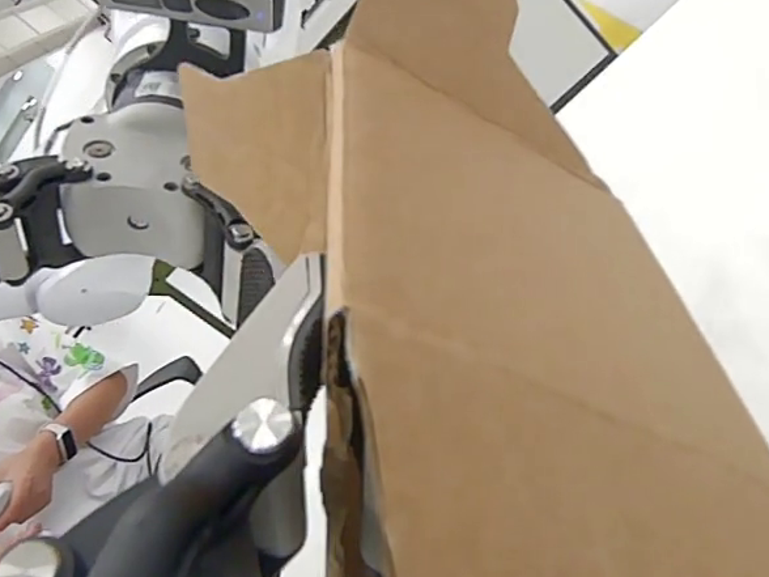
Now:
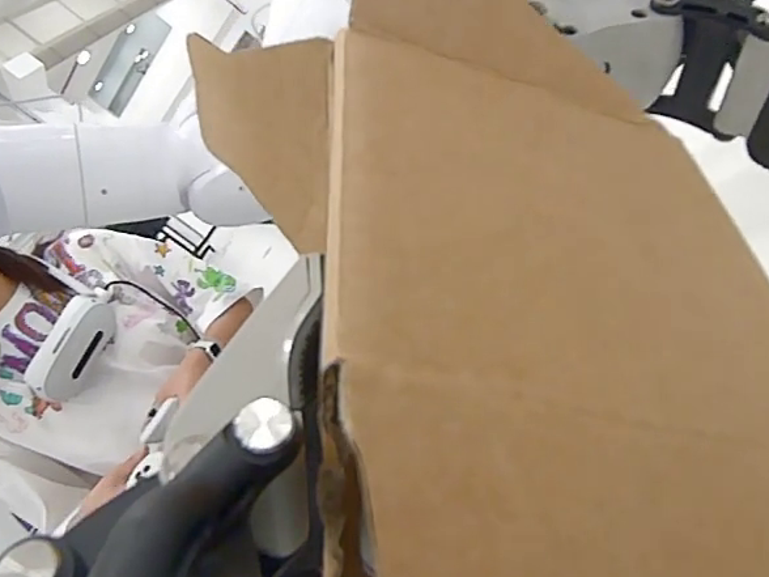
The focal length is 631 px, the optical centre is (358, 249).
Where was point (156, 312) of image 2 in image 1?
[22, 388]
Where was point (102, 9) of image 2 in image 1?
out of view
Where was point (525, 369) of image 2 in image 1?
moved
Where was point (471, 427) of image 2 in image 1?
moved
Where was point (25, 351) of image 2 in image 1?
out of view
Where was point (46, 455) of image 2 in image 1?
out of view
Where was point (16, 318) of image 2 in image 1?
out of view
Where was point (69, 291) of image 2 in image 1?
out of view
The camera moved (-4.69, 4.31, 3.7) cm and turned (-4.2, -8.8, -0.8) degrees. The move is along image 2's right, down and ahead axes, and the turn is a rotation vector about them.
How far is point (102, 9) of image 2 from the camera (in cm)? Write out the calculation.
Same point in image 1: out of view, so can't triangulate
Estimated depth ≈ 625.1 cm
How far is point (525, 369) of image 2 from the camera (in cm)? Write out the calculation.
Same point in image 1: it moved, so can't triangulate
Estimated depth ≈ 7.7 cm
